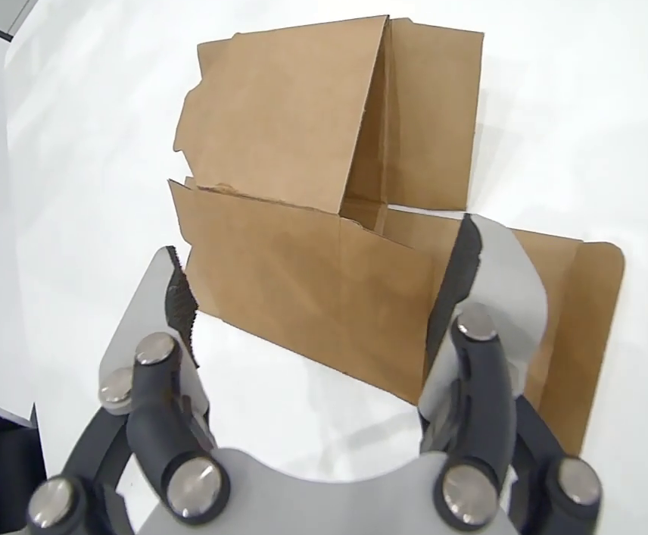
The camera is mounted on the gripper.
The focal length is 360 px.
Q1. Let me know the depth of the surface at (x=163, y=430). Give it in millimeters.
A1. 69 mm.

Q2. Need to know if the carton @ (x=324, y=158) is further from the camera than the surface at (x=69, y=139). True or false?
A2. False.

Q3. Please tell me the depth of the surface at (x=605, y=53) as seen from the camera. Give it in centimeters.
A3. Roughly 12.8 cm.

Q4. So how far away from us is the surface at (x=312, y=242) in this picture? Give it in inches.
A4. It's 5.5 in away.

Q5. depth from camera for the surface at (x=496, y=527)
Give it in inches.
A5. I'd say 2.1 in.

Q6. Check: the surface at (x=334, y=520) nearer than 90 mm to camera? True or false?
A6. True.

